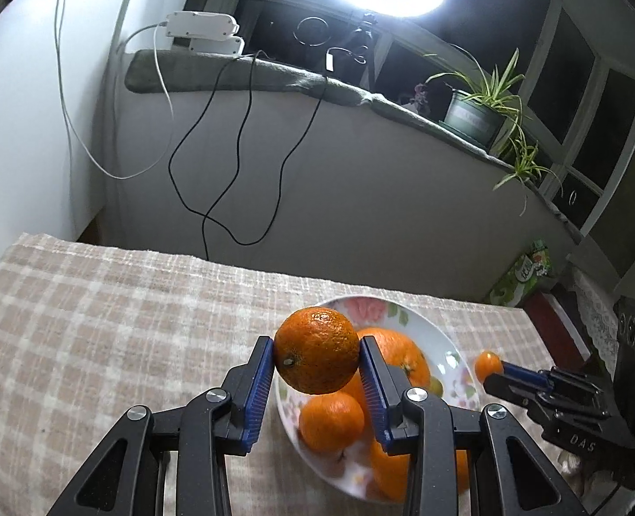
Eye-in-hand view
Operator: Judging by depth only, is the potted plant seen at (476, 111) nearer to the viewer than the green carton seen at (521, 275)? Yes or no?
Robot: yes
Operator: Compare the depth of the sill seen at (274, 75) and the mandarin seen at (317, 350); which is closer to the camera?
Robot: mandarin
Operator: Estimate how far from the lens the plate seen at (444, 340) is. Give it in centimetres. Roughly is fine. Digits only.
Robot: 23
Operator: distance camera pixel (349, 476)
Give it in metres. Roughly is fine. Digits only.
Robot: 0.12
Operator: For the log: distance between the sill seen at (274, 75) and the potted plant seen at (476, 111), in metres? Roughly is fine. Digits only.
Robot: 0.46
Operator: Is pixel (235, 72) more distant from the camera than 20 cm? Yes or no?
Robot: yes
